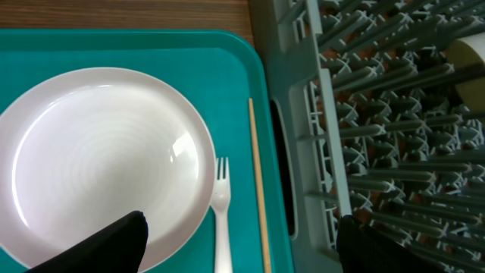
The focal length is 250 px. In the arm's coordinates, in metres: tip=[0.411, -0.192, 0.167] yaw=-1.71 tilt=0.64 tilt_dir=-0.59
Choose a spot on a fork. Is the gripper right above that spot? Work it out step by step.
Fork: pixel (221, 194)
Spot straight below the gripper: (192, 187)
Offset right in the picture ≈ 0.029 m
Offset up in the picture ≈ -0.008 m
Picture right, in the arm's axes = (cos(yaw), sin(yaw)) = (cos(-1.71), sin(-1.71)) = (-0.139, -0.990)
Picture up, in the arm's axes = (-sin(yaw), cos(yaw)) = (0.990, -0.139)
Move = offset right · picture right + offset up · picture up = 0.029 · (-0.139, -0.990) + (-0.008) · (0.990, -0.139) = (-0.012, -0.028) m
Target = tip + move = (0.411, -0.192) + (-0.012, -0.028) = (0.399, -0.220) m
Length of the move = √((-0.012)² + (-0.028)²) = 0.030 m
Lined up (within 0.02 m)? 0.030 ≥ 0.02, so no
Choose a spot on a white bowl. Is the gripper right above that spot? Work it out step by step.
White bowl: pixel (107, 146)
Spot straight below the gripper: (192, 187)
Offset right in the picture ≈ -0.080 m
Offset up in the picture ≈ 0.039 m
Picture right, in the arm's axes = (cos(yaw), sin(yaw)) = (cos(-1.71), sin(-1.71)) = (-0.139, -0.990)
Picture up, in the arm's axes = (-sin(yaw), cos(yaw)) = (0.990, -0.139)
Move = offset right · picture right + offset up · picture up = -0.080 · (-0.139, -0.990) + 0.039 · (0.990, -0.139) = (0.050, 0.074) m
Target = tip + move = (0.411, -0.192) + (0.050, 0.074) = (0.461, -0.118) m
Length of the move = √(0.050² + 0.074²) = 0.089 m
Lined up (within 0.02 m)? 0.089 ≥ 0.02, so no
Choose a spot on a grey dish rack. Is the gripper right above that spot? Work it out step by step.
Grey dish rack: pixel (381, 148)
Spot straight below the gripper: (192, 187)
Offset right in the picture ≈ 0.228 m
Offset up in the picture ≈ 0.044 m
Picture right, in the arm's axes = (cos(yaw), sin(yaw)) = (cos(-1.71), sin(-1.71)) = (-0.139, -0.990)
Picture up, in the arm's axes = (-sin(yaw), cos(yaw)) = (0.990, -0.139)
Move = offset right · picture right + offset up · picture up = 0.228 · (-0.139, -0.990) + 0.044 · (0.990, -0.139) = (0.012, -0.232) m
Target = tip + move = (0.411, -0.192) + (0.012, -0.232) = (0.423, -0.424) m
Length of the move = √(0.012² + (-0.232)²) = 0.232 m
Lined up (within 0.02 m)? 0.232 ≥ 0.02, so no
